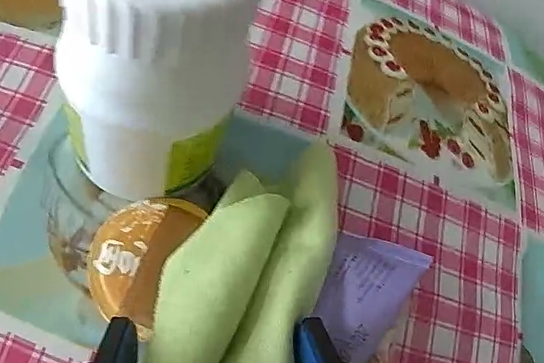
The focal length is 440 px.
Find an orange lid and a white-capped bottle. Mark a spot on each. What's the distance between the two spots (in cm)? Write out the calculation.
Orange lid: at (135, 255), depth: about 14.6 cm
White-capped bottle: at (150, 47), depth: about 8.9 cm
Gap in the image plane: about 5.1 cm
Depth gap = 14.6 - 8.9 = 5.7 cm
Distance = sqrt(gap in the image plane^2 + depth gap^2) = sqrt(5.1^2 + 5.7^2) = 7.6 cm
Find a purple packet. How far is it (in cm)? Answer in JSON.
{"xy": [372, 291], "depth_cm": 13.2}
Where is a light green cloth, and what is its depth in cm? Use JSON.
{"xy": [221, 334], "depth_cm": 11.4}
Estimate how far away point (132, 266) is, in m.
0.144
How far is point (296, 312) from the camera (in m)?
0.119
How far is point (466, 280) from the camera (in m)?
0.181
